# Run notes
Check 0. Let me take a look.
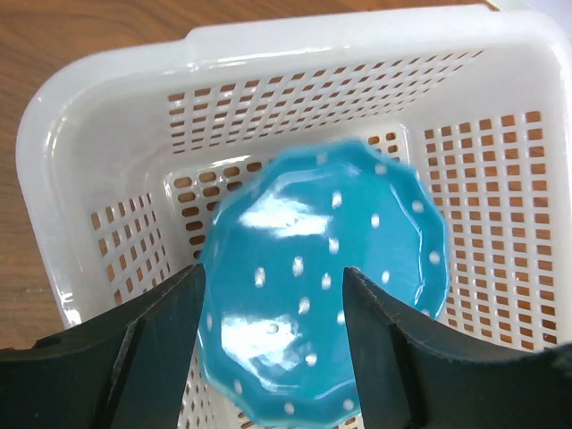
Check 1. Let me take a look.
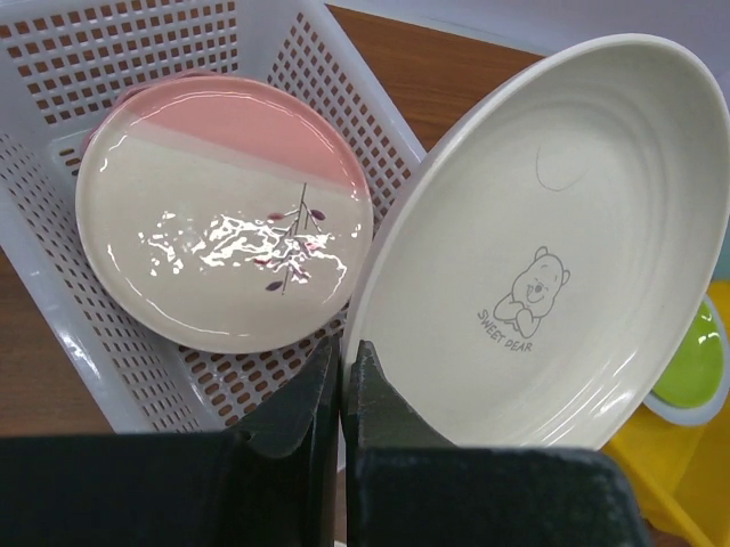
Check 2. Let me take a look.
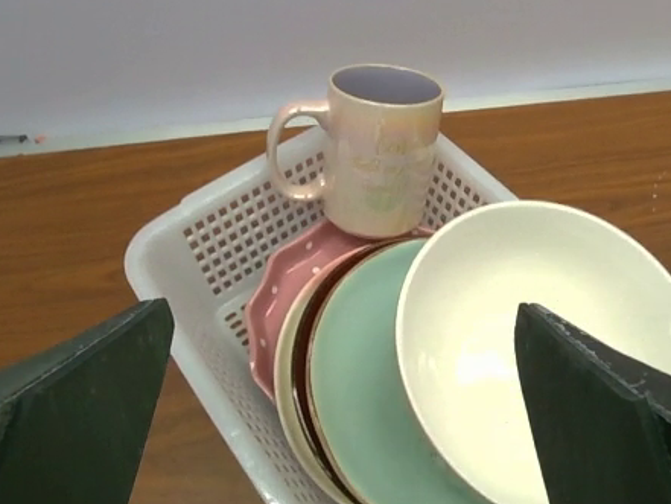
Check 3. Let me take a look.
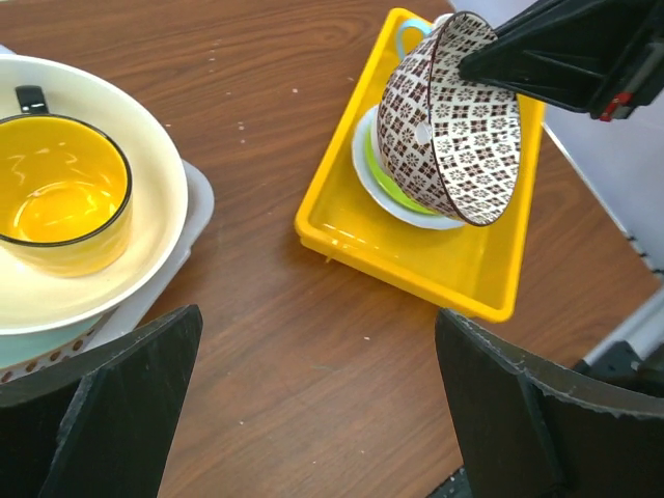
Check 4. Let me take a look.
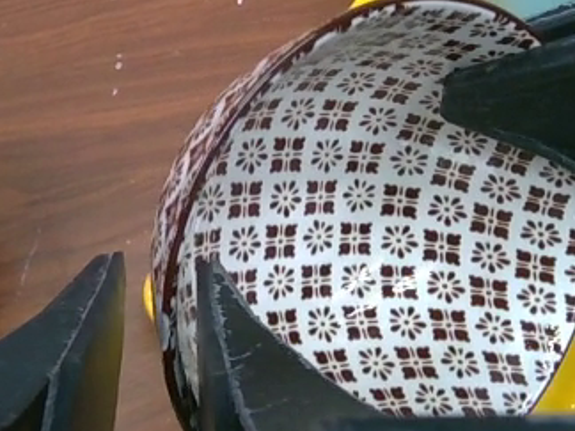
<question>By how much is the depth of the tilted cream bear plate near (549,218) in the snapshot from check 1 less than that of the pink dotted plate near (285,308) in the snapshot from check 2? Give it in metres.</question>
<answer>0.293 m</answer>
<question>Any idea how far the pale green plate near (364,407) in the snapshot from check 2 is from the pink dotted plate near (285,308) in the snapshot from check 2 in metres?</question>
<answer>approx. 0.124 m</answer>
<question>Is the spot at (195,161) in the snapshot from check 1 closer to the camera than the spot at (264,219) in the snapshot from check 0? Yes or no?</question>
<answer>no</answer>
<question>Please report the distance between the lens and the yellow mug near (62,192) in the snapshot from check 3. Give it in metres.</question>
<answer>approx. 0.304 m</answer>
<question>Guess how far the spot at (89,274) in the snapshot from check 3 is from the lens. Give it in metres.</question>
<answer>approx. 0.300 m</answer>
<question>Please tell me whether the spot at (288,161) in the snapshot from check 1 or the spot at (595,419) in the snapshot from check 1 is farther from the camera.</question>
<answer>the spot at (288,161) in the snapshot from check 1</answer>
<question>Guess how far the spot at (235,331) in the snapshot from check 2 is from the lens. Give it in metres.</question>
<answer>approx. 0.505 m</answer>
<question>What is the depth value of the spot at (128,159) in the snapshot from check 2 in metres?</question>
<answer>approx. 0.621 m</answer>
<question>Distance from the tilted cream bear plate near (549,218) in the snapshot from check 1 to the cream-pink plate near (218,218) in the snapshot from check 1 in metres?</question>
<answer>approx. 0.235 m</answer>
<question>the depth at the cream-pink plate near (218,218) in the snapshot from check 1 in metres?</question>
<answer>approx. 0.323 m</answer>
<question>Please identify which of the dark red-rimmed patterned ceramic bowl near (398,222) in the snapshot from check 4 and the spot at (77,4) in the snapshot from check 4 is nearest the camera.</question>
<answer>the dark red-rimmed patterned ceramic bowl near (398,222) in the snapshot from check 4</answer>
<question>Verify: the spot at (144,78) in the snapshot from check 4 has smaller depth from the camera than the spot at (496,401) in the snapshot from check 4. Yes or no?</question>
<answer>no</answer>
